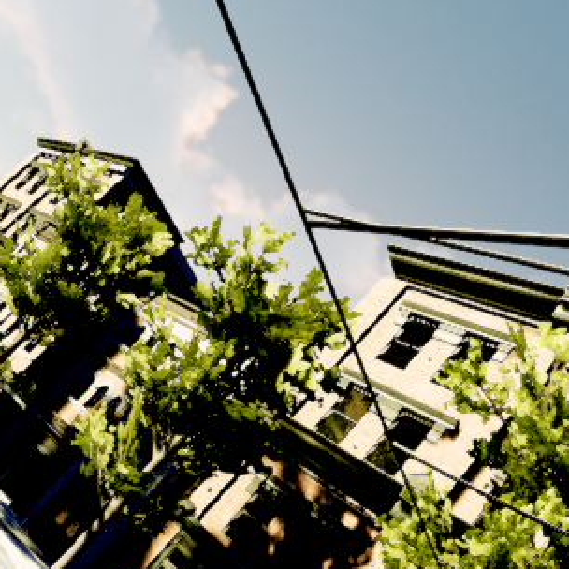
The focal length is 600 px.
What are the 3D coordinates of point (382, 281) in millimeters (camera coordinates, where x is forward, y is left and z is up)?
(20938, -3031, -55)

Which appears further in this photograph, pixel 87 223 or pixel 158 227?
pixel 158 227

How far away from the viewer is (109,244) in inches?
725

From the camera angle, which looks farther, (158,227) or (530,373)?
(158,227)

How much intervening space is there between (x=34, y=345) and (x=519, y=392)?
17521 millimetres

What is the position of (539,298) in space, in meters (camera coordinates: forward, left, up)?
(18.25, -6.75, -0.56)

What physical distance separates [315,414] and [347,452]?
2.15m

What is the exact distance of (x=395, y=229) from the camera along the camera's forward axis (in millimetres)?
2939

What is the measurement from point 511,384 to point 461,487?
5.39 m

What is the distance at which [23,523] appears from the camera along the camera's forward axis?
1740 cm

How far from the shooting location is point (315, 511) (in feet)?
51.7

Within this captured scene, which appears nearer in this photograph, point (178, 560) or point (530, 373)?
point (530, 373)

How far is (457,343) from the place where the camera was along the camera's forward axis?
726 inches

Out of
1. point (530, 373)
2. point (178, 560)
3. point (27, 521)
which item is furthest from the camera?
point (27, 521)

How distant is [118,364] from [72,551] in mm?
9671

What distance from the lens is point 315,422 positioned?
1793 centimetres

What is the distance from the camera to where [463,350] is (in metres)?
18.4

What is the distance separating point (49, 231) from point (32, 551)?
1628 centimetres

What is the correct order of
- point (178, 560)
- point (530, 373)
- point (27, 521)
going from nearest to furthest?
point (530, 373), point (178, 560), point (27, 521)

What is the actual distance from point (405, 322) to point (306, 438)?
16.5 ft

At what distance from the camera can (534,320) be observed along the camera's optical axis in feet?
59.3

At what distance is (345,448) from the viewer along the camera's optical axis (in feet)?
55.8

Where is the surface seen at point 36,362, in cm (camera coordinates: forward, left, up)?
(2102, 931, -293)
